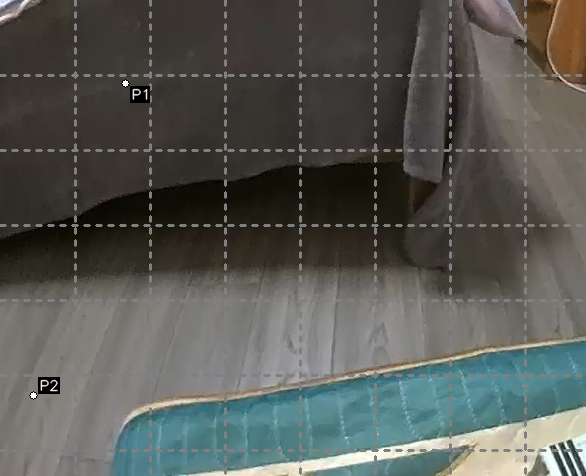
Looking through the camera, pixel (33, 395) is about 62.8 centimetres away.
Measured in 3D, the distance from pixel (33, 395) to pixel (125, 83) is 46.4 centimetres.
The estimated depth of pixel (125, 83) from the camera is 66.8 centimetres.
